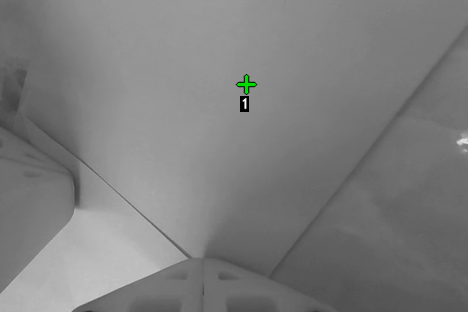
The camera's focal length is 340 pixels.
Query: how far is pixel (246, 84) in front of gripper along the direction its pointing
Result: 0.8 centimetres
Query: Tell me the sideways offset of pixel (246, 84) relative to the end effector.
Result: 0.9 centimetres to the right
